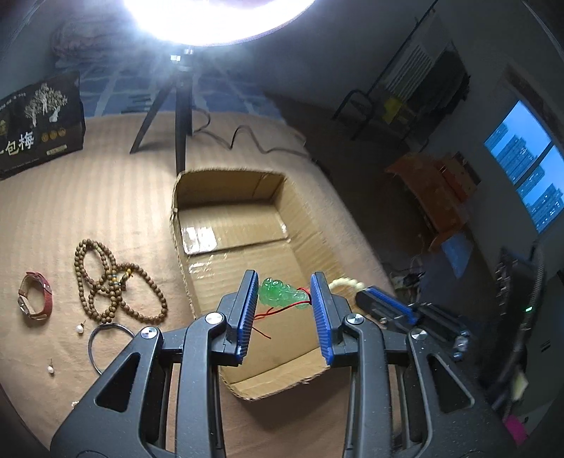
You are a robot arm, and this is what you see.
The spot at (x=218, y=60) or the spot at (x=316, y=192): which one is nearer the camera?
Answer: The spot at (x=316, y=192), by the look of it.
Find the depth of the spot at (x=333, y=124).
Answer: The depth is 1.64 m.
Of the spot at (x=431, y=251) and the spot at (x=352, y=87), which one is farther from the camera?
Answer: The spot at (x=352, y=87) is the farther one.
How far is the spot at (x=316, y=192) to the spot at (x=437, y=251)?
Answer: Somewhere around 1.28 m.
